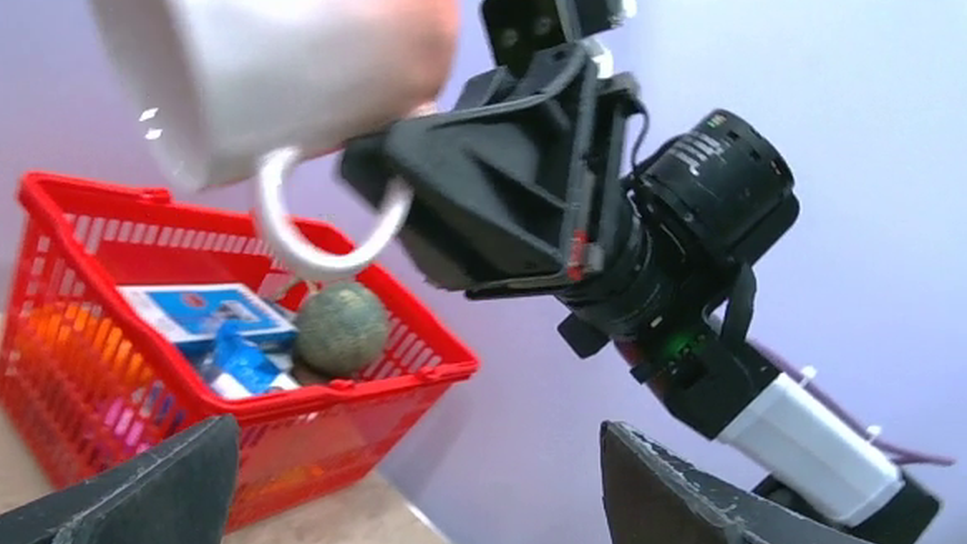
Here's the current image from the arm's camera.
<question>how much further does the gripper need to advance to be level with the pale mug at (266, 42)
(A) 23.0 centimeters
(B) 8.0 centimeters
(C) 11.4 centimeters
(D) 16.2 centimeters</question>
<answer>B</answer>
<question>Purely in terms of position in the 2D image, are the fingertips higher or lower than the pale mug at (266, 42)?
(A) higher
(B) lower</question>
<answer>B</answer>
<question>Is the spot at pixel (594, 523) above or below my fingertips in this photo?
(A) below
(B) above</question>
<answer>A</answer>
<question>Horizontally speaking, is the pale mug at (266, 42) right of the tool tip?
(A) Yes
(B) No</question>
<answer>B</answer>
